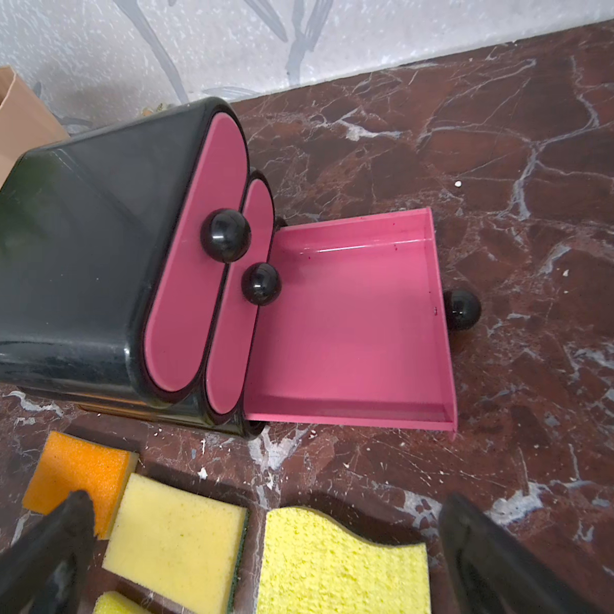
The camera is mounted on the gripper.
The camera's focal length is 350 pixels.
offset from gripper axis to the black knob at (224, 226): 24 millimeters to the left, then 38 millimeters up
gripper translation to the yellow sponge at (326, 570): 42 millimeters to the right, then 160 millimeters down, then 71 millimeters forward
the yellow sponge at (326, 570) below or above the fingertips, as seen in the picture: below
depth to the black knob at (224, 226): 202 millimeters
